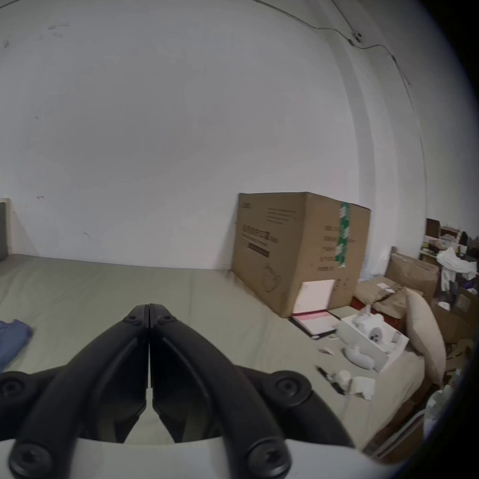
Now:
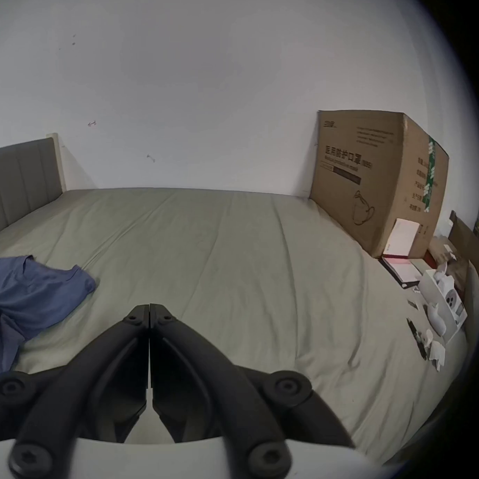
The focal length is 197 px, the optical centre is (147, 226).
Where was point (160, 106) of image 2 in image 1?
[100, 190]
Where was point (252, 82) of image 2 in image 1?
[180, 172]
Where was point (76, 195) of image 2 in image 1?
[20, 260]
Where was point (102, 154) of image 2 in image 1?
[47, 226]
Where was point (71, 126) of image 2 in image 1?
[24, 195]
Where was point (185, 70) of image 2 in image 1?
[125, 159]
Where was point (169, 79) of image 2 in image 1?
[111, 166]
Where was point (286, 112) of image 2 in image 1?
[209, 197]
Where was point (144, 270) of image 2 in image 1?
[68, 332]
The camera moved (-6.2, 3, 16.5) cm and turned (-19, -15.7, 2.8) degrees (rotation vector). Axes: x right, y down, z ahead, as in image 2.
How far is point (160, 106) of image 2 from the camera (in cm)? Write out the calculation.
Match in image 1: (100, 190)
Lens distortion: too large to triangulate
Estimated depth: about 89.0 cm
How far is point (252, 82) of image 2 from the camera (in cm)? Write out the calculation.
Match in image 1: (180, 172)
Lens distortion: too large to triangulate
Estimated depth: about 71.3 cm
